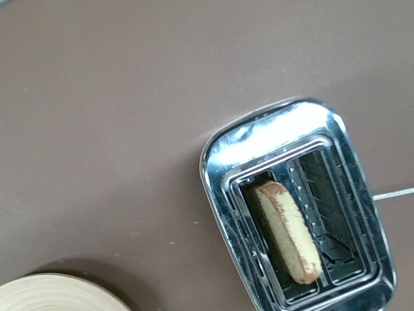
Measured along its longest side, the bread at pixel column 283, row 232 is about 11.0 cm.
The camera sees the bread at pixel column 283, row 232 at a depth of 36.2 cm.
